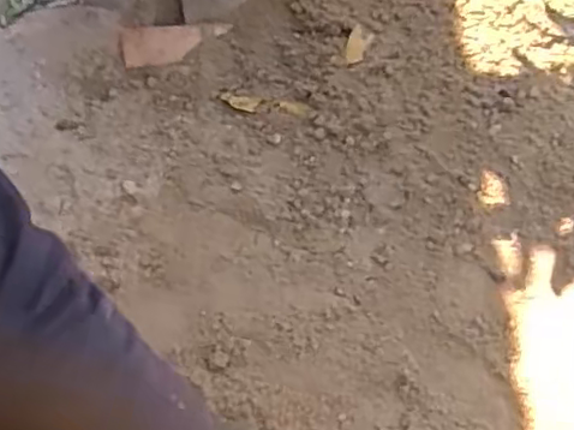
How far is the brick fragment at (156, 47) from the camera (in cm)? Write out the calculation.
Edges: (119, 43), (202, 39)
Actual span ≈ 19.1 cm
Span in pixels = √((202 - 119)² + (43 - 39)²) = 83 px
Focal length ≈ 730 px
Depth = focal length × actual span / span in pixels = 730 × 19.1 / 83 = 168.0 cm
